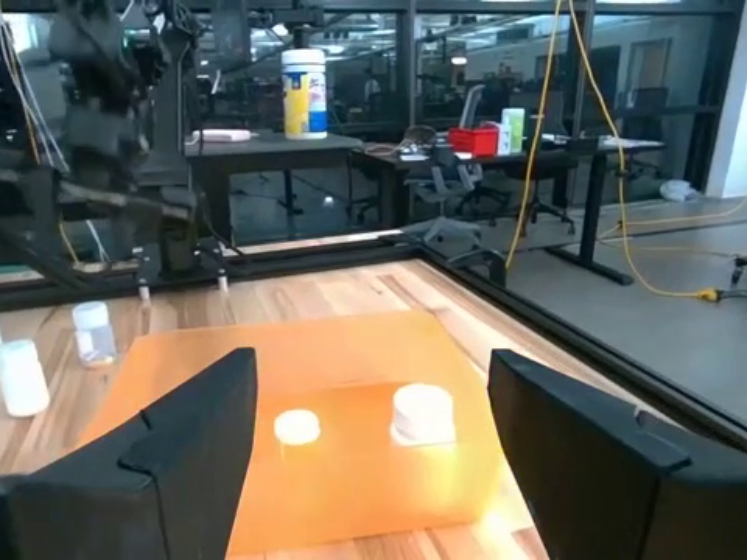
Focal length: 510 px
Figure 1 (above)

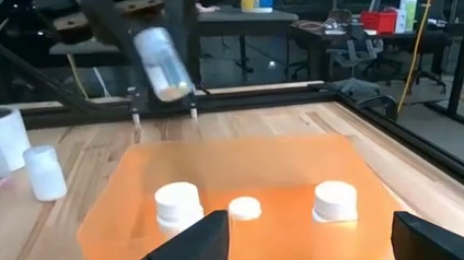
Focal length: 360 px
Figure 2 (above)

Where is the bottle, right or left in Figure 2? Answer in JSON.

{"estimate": "left"}

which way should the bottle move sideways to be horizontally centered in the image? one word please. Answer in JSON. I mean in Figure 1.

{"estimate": "right"}

